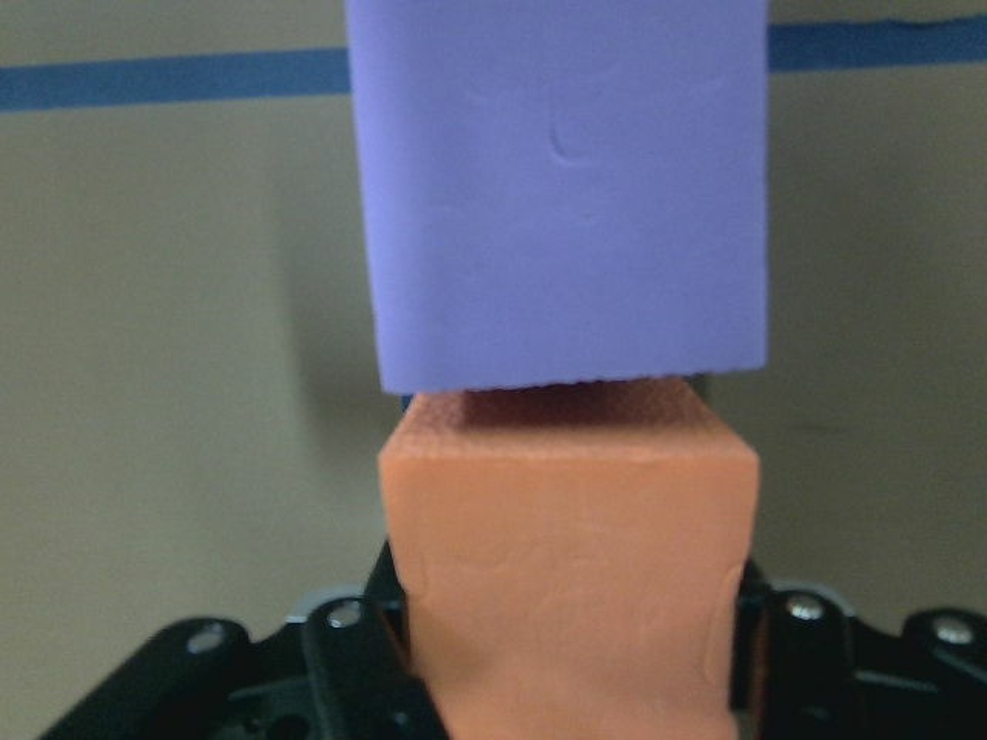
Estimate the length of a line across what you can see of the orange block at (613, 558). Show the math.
Physical span ≈ 5.6 cm
Edge pixels: (394, 558), (747, 558)
Span in the image = 747 − 394 = 353 px
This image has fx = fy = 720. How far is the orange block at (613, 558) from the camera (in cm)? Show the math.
Distance from the camera = focal length × physical span ÷ span in the image = 720 × 5.6 ÷ 353 = 11.4 cm
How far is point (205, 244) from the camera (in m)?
0.17
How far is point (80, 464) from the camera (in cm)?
17.9
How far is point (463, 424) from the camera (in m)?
0.12
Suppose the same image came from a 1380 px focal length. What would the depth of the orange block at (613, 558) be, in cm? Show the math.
Distance from the camera = focal length × physical span ÷ span in the image = 1380 × 5.6 ÷ 353 = 21.9 cm
